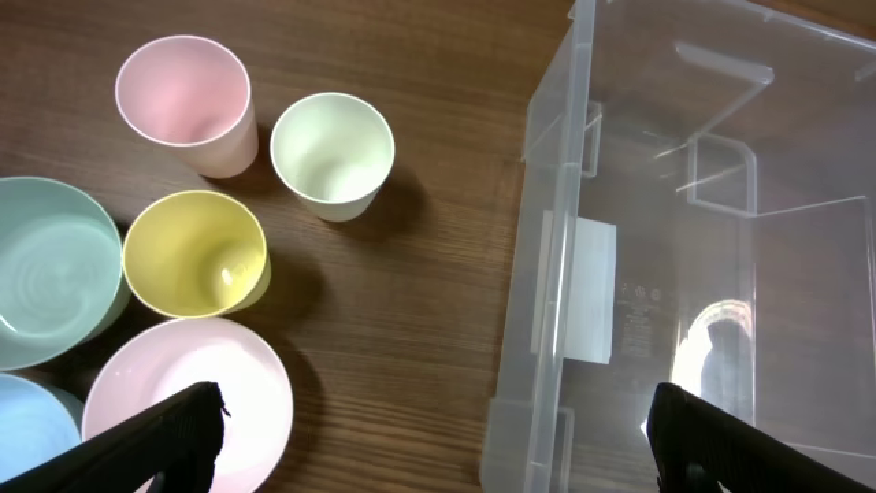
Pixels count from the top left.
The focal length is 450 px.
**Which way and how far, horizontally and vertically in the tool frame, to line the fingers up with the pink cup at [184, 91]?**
Left: 18.4 cm / up: 3.4 cm.

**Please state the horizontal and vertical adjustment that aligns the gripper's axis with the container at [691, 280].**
Right: 23.2 cm / down: 13.2 cm.

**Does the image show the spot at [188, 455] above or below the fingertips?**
Below.

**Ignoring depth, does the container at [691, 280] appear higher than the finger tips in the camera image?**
Yes.

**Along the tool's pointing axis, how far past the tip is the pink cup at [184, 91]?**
Approx. 26.5 cm.

